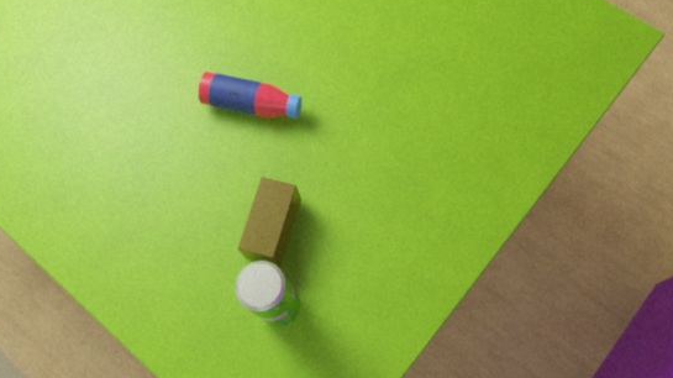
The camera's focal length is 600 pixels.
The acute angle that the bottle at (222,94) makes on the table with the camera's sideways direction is 15 deg.
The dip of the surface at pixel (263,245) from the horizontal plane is 0 deg.
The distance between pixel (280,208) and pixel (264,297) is 14.7 cm.
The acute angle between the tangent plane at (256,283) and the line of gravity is 90 deg.
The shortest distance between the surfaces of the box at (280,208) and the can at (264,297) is 2.1 cm.
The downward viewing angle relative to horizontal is 69 deg.
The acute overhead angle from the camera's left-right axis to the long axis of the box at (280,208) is 75 deg.
